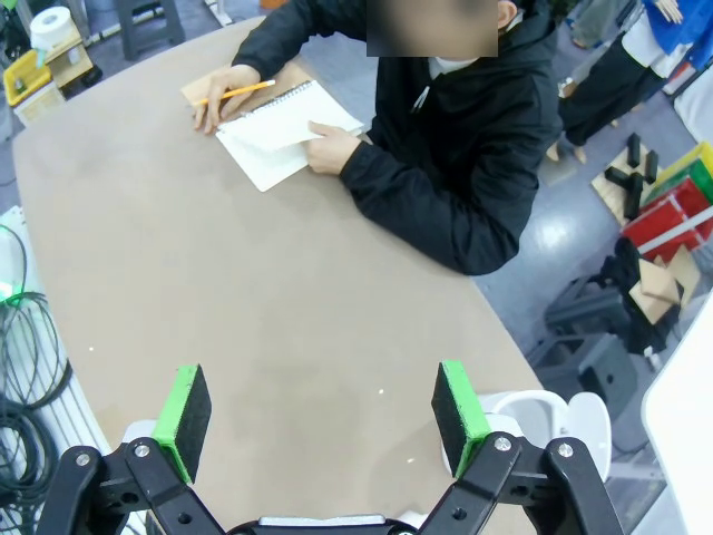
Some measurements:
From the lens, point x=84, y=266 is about 20.7 in away.
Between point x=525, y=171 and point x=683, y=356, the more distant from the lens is point x=683, y=356.
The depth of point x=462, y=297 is 24.2 in.
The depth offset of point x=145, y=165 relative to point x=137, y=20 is -42.8 in.
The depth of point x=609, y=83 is 52.7 in.
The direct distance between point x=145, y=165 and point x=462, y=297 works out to 21.9 in.
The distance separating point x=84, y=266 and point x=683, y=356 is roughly 45.6 in.
